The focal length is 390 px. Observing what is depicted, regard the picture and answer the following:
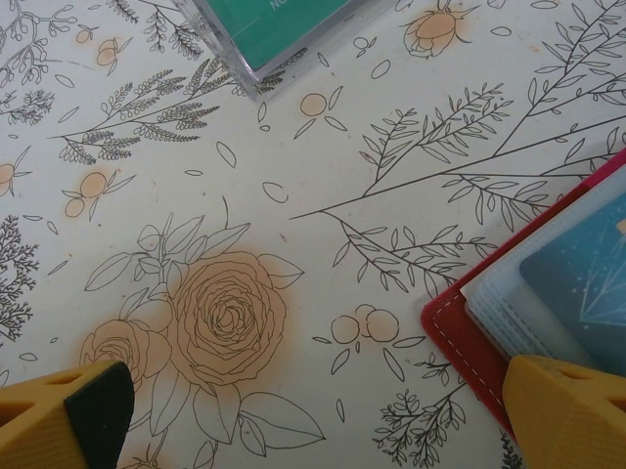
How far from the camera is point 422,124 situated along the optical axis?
12.3cm

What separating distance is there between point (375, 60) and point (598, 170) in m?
0.077

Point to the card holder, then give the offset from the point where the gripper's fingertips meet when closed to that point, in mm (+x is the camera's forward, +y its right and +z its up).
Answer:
(452, 327), offset (10, 37, 10)

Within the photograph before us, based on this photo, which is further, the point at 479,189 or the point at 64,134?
the point at 64,134

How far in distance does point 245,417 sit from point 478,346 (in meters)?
0.068

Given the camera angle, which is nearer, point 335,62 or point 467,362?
point 467,362

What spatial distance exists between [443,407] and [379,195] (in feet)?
0.204

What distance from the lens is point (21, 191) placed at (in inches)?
6.16

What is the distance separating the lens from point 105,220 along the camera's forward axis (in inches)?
5.60

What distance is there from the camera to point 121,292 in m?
0.133

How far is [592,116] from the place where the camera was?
111 mm

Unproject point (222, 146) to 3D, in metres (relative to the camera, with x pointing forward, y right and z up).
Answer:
(0.139, -0.031, 0.032)

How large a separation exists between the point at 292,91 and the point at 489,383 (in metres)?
0.111

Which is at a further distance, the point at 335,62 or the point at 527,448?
the point at 335,62

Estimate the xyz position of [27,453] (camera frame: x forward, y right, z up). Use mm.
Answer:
(62, -46, -36)

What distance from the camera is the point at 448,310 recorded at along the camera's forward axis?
0.344 ft

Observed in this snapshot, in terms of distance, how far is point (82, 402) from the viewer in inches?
2.99

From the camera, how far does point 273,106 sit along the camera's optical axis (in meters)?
0.138
